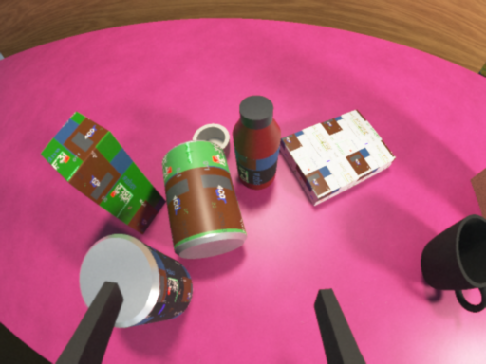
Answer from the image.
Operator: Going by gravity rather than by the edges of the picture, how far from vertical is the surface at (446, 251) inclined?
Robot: 2°
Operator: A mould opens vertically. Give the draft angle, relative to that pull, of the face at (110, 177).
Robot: 0°
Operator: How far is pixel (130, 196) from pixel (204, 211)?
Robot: 3 in
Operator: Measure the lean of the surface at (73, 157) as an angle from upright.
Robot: 90°
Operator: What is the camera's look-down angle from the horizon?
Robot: 64°
